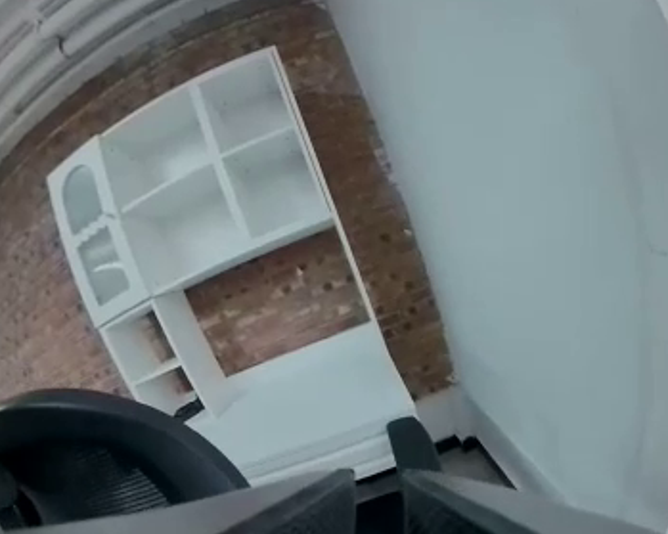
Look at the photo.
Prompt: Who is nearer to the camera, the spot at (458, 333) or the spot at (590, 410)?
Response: The spot at (590, 410)

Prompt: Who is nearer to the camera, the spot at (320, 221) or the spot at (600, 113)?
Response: The spot at (600, 113)

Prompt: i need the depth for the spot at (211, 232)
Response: Around 116.6 cm

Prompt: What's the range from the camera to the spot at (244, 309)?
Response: Around 126.2 cm

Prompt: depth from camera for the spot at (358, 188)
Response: Around 124.3 cm

